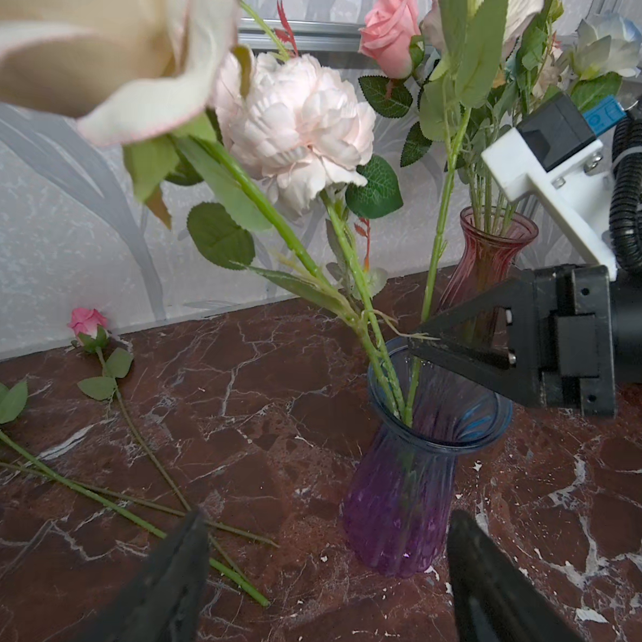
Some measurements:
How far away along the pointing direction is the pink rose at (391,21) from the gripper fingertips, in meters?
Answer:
0.316 meters.
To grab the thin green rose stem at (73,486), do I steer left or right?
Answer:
Left.
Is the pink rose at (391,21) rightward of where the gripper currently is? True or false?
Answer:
True.
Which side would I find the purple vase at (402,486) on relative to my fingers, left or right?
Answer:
Right.
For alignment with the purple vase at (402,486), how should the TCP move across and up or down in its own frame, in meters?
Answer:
0.062 meters right and 0.147 meters down.
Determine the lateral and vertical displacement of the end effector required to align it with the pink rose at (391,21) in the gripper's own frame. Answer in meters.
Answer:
0.059 meters right and 0.163 meters up.
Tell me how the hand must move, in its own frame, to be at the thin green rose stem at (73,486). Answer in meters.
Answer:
0.280 meters left, 0.247 meters down and 0.230 meters forward.
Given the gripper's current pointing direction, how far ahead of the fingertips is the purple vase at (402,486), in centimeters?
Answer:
14.1 centimeters.
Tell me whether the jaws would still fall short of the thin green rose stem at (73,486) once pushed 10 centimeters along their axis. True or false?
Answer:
True.
